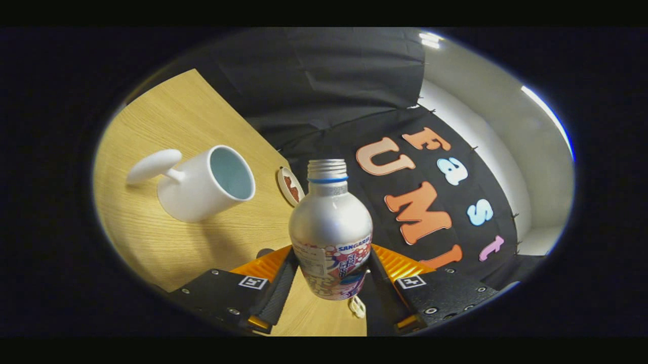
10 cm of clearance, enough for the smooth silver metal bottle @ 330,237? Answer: yes
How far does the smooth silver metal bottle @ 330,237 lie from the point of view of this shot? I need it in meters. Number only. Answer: 0.101
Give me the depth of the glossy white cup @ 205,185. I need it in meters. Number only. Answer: 0.118
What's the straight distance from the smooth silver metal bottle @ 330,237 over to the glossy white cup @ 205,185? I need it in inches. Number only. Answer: 4.7
